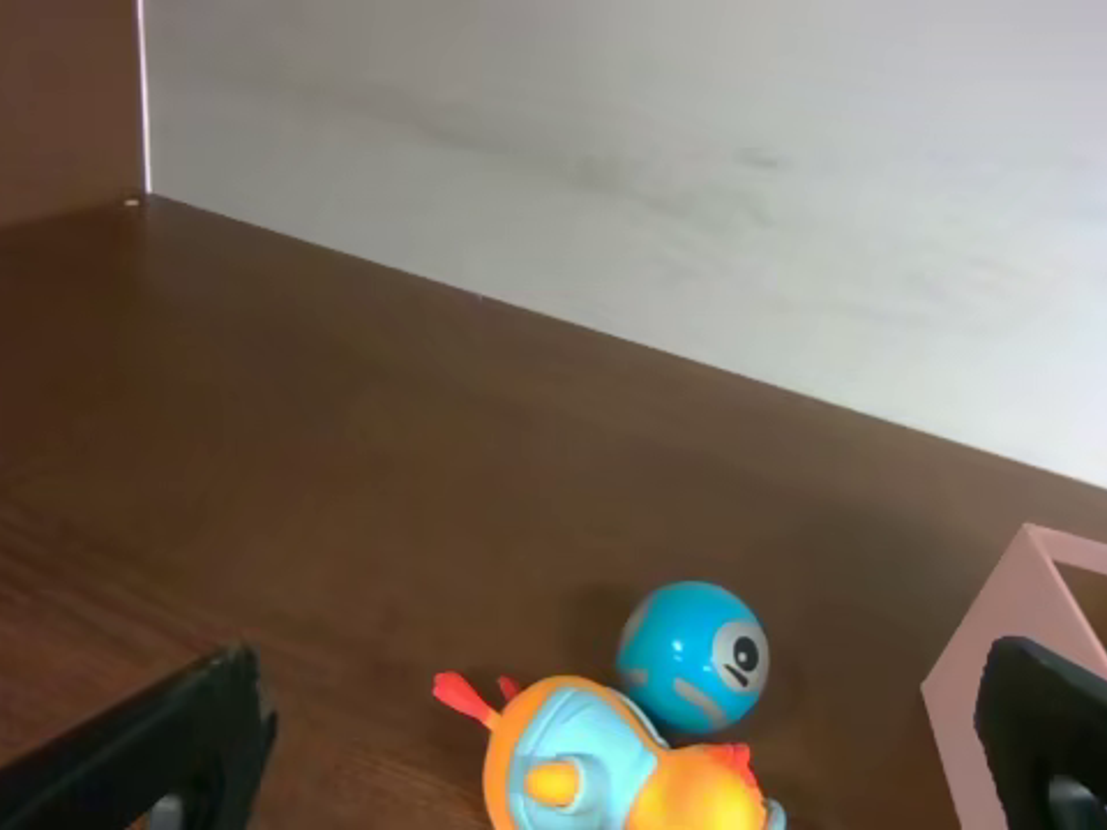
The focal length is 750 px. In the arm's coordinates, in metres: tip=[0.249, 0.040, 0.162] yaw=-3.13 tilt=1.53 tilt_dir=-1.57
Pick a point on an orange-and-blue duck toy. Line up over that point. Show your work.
Orange-and-blue duck toy: pixel (586, 773)
Spot straight below the gripper: below the picture
Error right in the picture: about 0.017 m
Error up in the picture: about 0.075 m
Picture right, in the arm's axes = (cos(yaw), sin(yaw)) = (cos(-3.13), sin(-3.13)) = (-1.000, -0.012)
Picture up, in the arm's axes = (-sin(yaw), cos(yaw)) = (0.012, -1.000)
Move = error right * picture right + error up * picture up = 0.017 * (-1.000, -0.012) + 0.075 * (0.012, -1.000) = (-0.016, -0.075) m
New position = tip + move = (0.249, 0.040) + (-0.016, -0.075) = (0.233, -0.035) m
Distance to move = sqrt((-0.016)^2 + (-0.075)^2) = 0.077 m
Lined up to begin with (within 0.02 m)? 0.077 >= 0.02, so no
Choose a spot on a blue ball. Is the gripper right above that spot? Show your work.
Blue ball: pixel (693, 644)
Spot straight below the gripper: below the picture
Error right in the picture: about 0.053 m
Error up in the picture: about 0.131 m
Picture right, in the arm's axes = (cos(yaw), sin(yaw)) = (cos(-3.13), sin(-3.13)) = (-1.000, -0.012)
Picture up, in the arm's axes = (-sin(yaw), cos(yaw)) = (0.012, -1.000)
Move = error right * picture right + error up * picture up = 0.053 * (-1.000, -0.012) + 0.131 * (0.012, -1.000) = (-0.051, -0.132) m
New position = tip + move = (0.249, 0.040) + (-0.051, -0.132) = (0.198, -0.092) m
Distance to move = sqrt((-0.051)^2 + (-0.132)^2) = 0.142 m
Lined up (within 0.02 m)? 0.142 >= 0.02, so no
